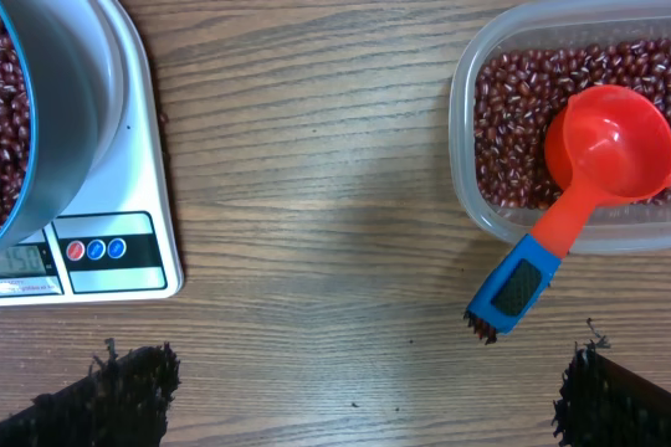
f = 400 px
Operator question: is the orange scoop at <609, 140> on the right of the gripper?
Yes
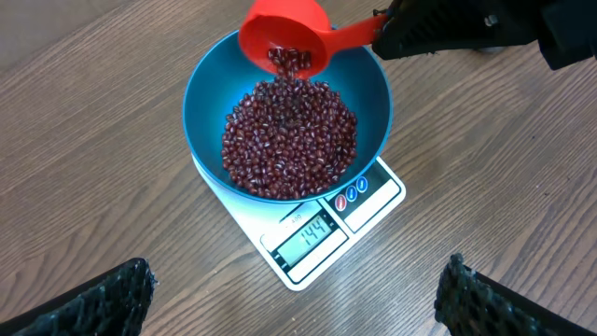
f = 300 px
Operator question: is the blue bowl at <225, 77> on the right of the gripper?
No
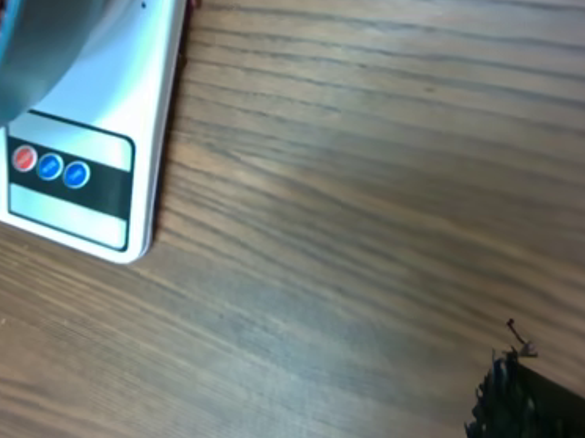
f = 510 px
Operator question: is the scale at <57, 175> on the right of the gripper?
No
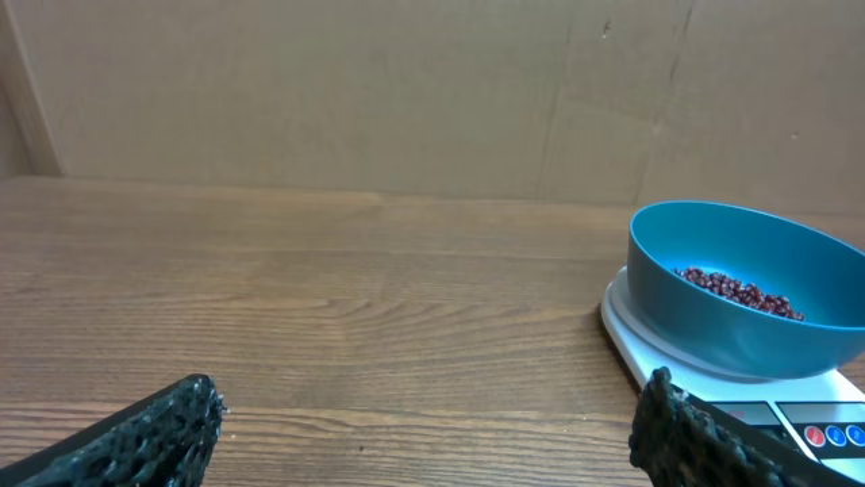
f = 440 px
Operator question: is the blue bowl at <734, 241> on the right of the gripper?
Yes
